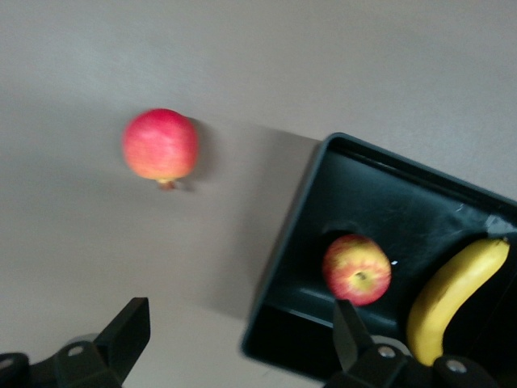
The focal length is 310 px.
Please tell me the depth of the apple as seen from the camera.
321 mm

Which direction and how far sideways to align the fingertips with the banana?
Right 226 mm

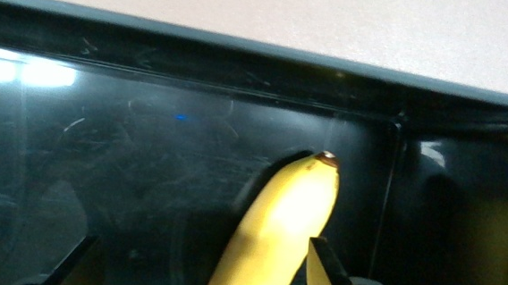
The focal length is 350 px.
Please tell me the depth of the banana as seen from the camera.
174 mm

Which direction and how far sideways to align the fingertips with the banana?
Right 34 mm

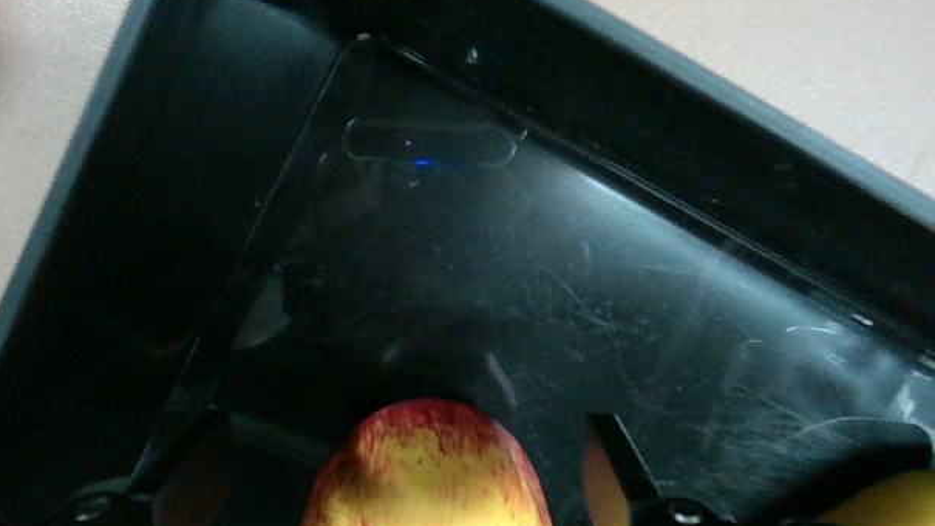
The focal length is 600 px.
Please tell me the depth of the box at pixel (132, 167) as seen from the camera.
100 mm

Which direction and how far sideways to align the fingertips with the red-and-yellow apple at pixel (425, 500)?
Right 6 mm

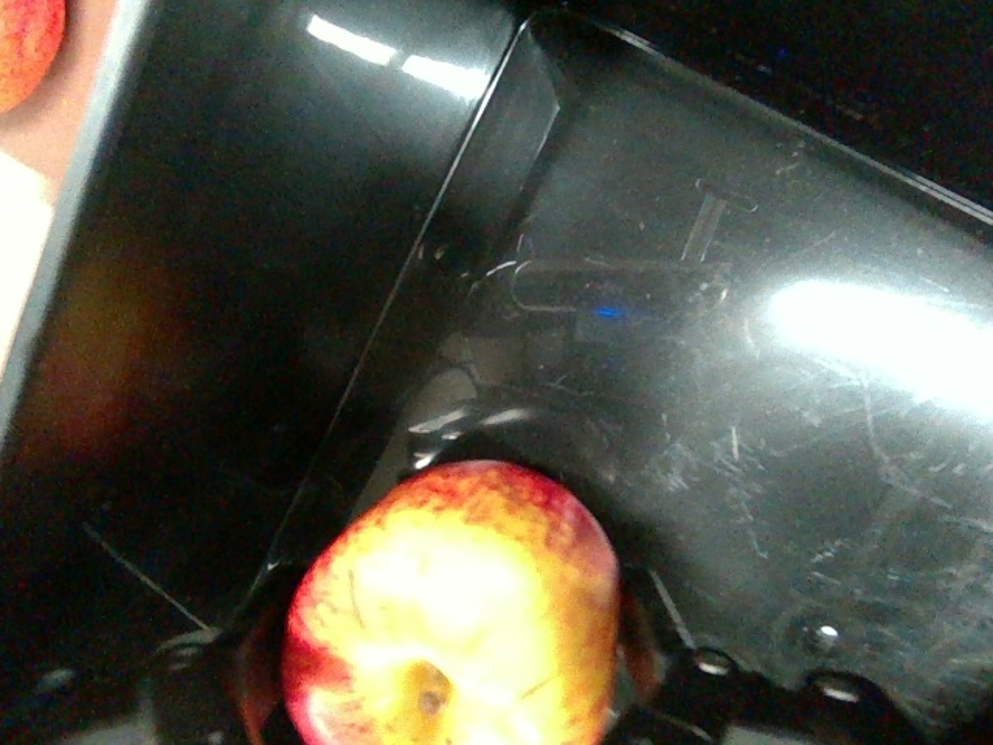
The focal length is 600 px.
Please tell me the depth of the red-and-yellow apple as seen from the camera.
111 mm

